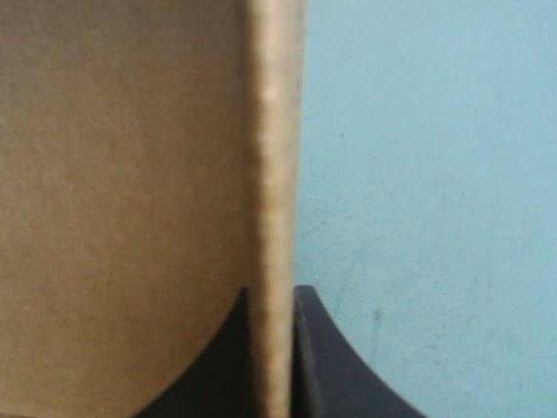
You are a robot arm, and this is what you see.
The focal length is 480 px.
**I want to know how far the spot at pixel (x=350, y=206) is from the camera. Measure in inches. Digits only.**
15.5

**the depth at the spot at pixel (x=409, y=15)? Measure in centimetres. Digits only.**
43.2

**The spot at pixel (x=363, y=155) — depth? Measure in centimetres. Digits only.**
40.2

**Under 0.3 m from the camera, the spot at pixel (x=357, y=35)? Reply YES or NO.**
NO

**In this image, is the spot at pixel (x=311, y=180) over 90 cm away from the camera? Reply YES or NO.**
NO

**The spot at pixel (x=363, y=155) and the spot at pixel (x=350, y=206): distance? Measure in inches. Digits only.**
1.8

